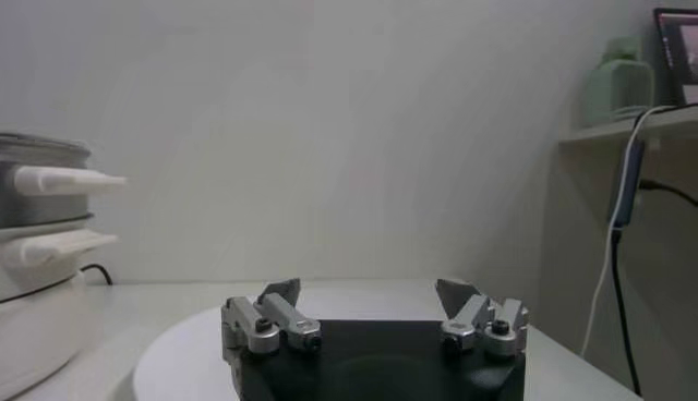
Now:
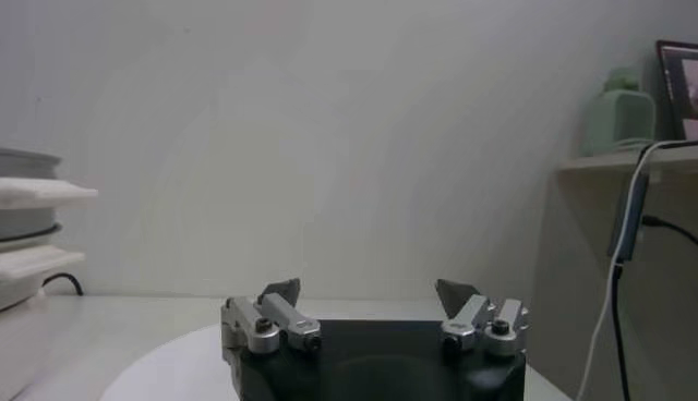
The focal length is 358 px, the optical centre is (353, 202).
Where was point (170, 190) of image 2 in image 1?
[186, 182]
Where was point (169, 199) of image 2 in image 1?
[186, 191]
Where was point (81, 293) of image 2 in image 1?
[110, 283]
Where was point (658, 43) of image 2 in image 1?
[655, 11]
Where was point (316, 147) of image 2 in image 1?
[322, 134]
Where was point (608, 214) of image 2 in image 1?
[611, 184]
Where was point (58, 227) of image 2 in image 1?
[90, 215]
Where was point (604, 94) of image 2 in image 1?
[602, 65]
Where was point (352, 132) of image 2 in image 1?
[355, 117]
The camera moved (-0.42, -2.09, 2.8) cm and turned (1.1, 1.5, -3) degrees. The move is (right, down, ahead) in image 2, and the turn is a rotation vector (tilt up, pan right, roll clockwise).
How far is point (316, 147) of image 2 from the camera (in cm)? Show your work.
Same point in image 1: (322, 134)
Lens distortion: small
Without the rotation = (322, 134) rotated by (-1.1, -1.5, 3) degrees = (316, 139)
Parallax in y = 139 - 147 = -8 px, too small to triangulate
Depth: about 66.1 cm
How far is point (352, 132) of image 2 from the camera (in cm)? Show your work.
Same point in image 1: (355, 117)
Lens distortion: small
Without the rotation = (355, 117) rotated by (-1.1, -1.5, 3) degrees = (350, 124)
Parallax in y = 124 - 132 = -8 px, too small to triangulate
Depth: about 67.0 cm
